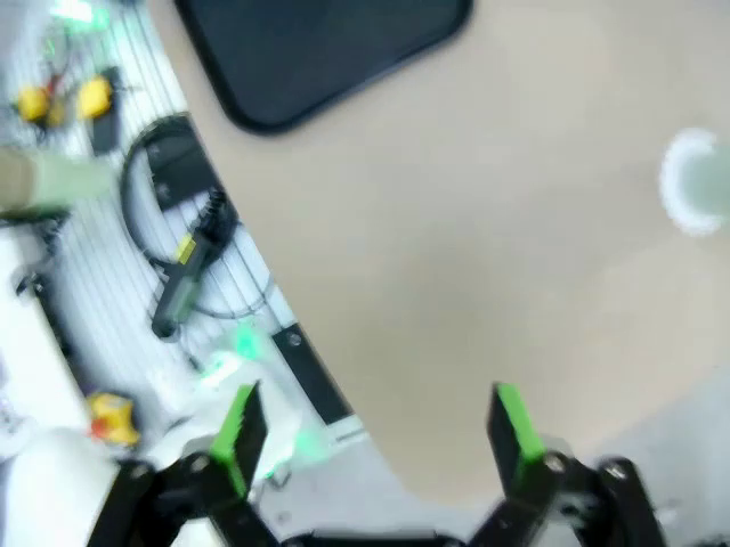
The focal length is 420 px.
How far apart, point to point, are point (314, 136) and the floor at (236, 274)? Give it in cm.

Around 23.9 cm.

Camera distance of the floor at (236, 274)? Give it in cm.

Around 53.5 cm.

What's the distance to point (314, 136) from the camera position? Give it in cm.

Around 36.8 cm.

